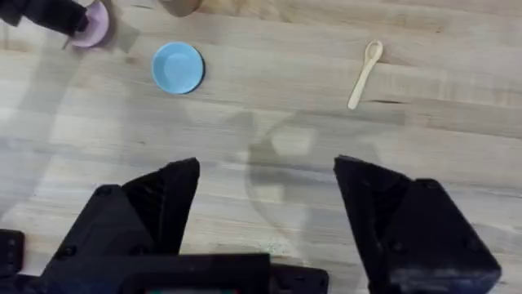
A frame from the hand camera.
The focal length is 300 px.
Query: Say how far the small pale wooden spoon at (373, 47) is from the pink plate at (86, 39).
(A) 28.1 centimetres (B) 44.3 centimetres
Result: B
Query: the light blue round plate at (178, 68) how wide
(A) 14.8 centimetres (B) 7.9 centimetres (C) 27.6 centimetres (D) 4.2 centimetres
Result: B
